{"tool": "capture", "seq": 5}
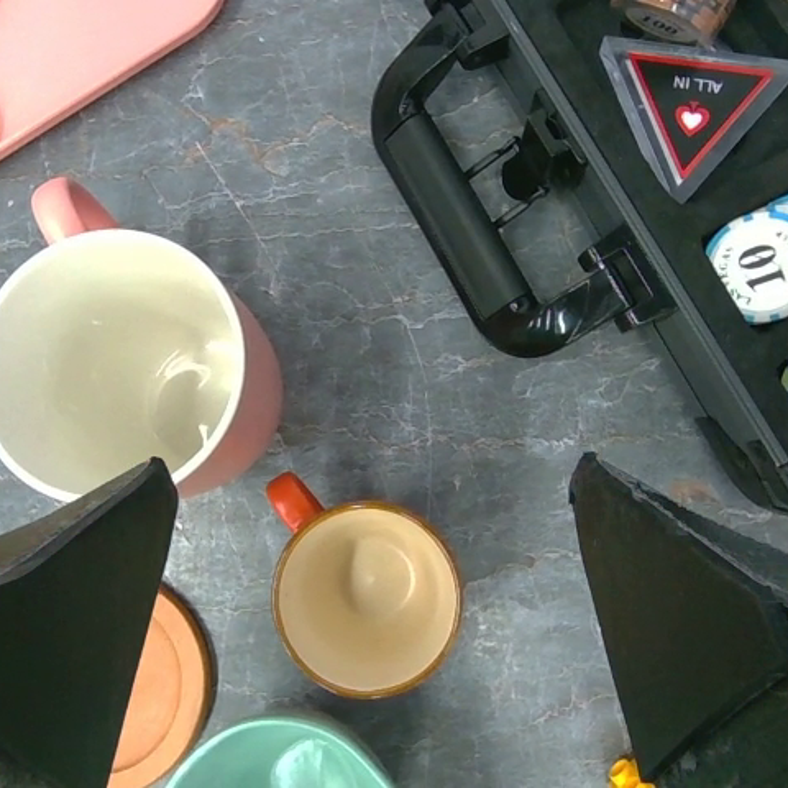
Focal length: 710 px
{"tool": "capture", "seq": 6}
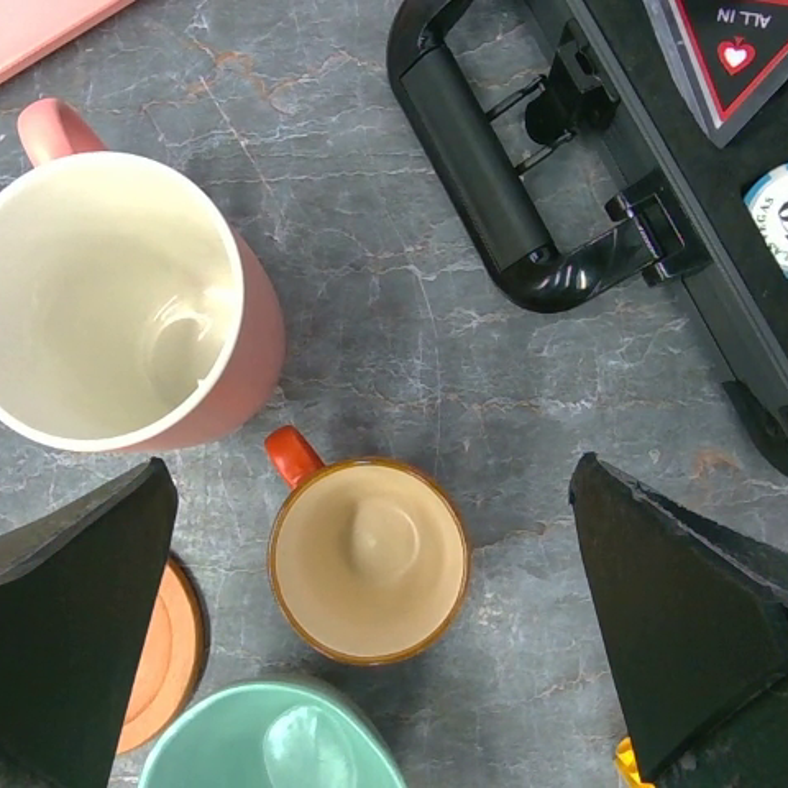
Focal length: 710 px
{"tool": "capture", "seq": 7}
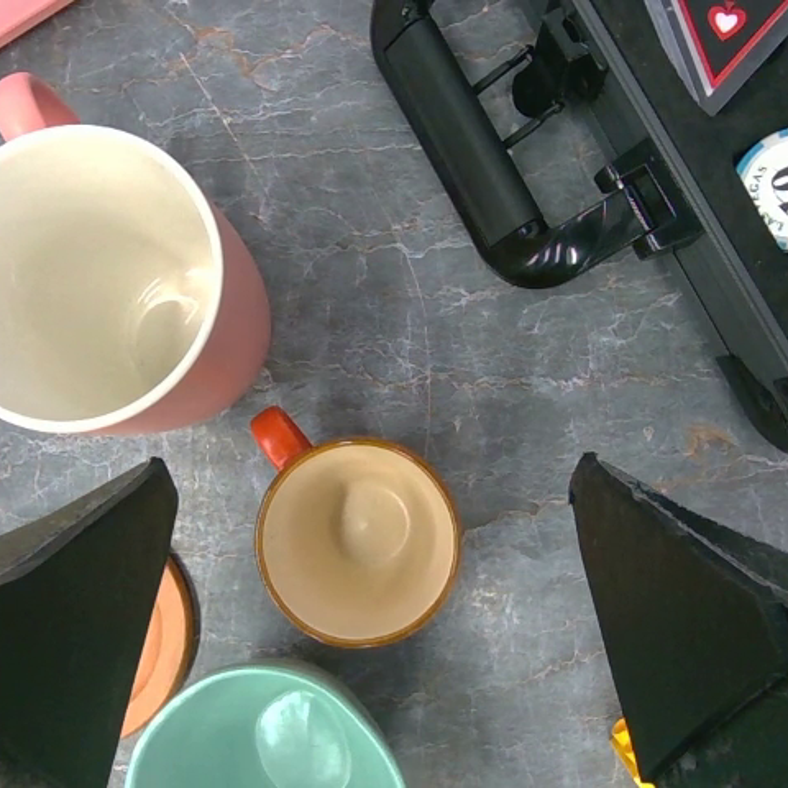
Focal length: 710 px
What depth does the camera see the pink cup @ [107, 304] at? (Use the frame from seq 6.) That's 25.0 centimetres.
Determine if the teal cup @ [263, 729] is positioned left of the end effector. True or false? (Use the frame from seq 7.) True.
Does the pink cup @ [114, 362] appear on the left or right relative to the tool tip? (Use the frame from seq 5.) Left!
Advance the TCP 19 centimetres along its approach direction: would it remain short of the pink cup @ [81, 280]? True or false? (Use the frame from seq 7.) False.
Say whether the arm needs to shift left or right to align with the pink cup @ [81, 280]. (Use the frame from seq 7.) Left for the pink cup @ [81, 280].
